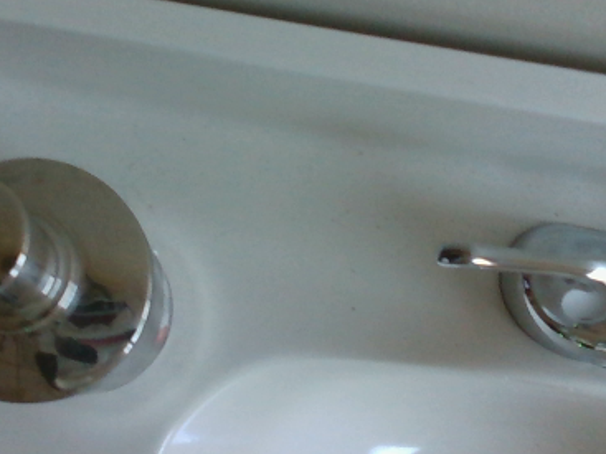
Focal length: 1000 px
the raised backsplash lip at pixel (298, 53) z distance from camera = 37 centimeters
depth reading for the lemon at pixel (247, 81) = not in frame
